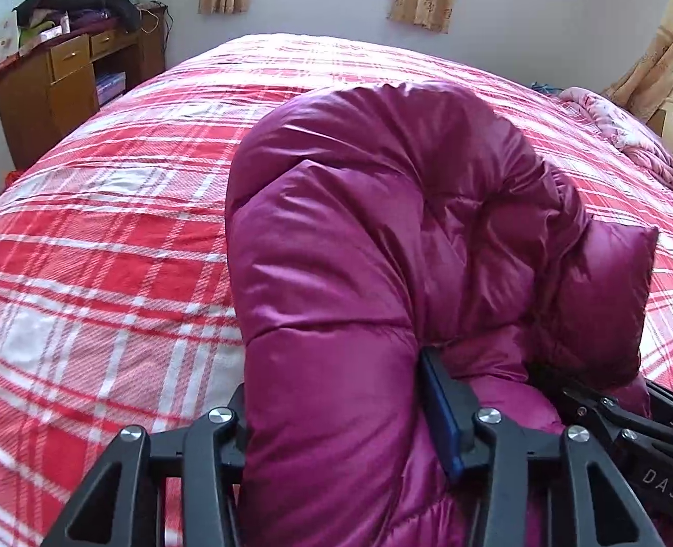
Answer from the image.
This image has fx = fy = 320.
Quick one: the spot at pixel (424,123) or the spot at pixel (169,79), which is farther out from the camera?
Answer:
The spot at pixel (169,79) is further.
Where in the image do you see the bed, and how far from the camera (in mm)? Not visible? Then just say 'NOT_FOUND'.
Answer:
(92,238), 189 millimeters
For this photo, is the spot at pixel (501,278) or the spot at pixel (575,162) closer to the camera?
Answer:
The spot at pixel (501,278), I think.
